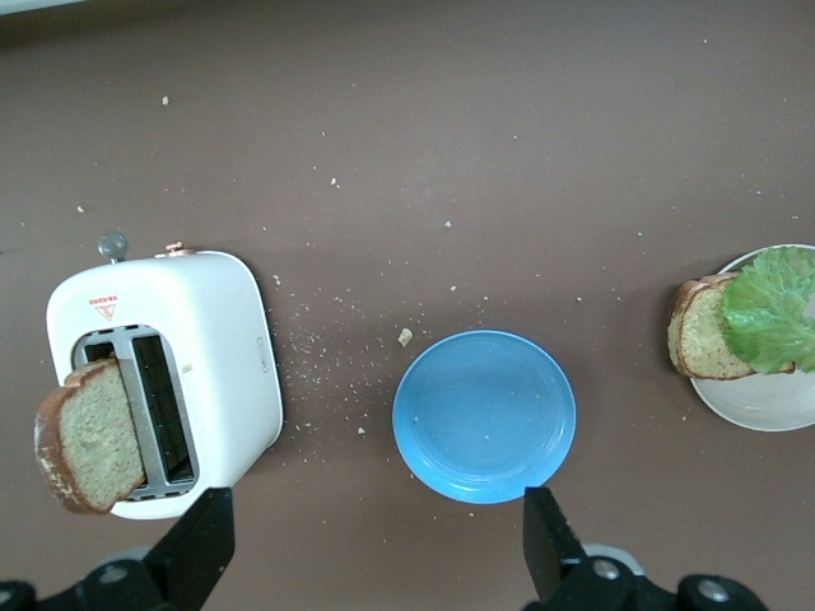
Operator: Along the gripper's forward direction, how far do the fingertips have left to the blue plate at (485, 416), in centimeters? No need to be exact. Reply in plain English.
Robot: The forward offset of the blue plate at (485, 416) from the gripper's fingertips along the approach axis is 38 centimeters.
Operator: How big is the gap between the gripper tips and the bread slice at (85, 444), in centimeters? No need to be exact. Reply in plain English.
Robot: Measured at the fingertips, my distance to the bread slice at (85, 444) is 30 centimeters.
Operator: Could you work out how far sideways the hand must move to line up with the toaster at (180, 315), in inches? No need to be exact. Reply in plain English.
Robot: To line the gripper up with the toaster at (180, 315), it needs to move 7 inches left.
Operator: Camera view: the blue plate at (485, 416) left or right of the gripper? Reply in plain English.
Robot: The lateral correction needed for the blue plate at (485, 416) is to the right.
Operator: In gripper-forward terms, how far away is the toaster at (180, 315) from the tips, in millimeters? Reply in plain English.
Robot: For the fingertips to be even with the toaster at (180, 315), the arm must advance 233 millimeters.
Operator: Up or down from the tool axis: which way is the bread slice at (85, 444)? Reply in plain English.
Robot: In the end effector's frame, pointing straight at the bread slice at (85, 444) requires the gripper to move down.
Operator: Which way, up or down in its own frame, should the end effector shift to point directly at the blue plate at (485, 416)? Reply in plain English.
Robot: To aim directly at the blue plate at (485, 416), the end effector must shift, in its own frame, down.
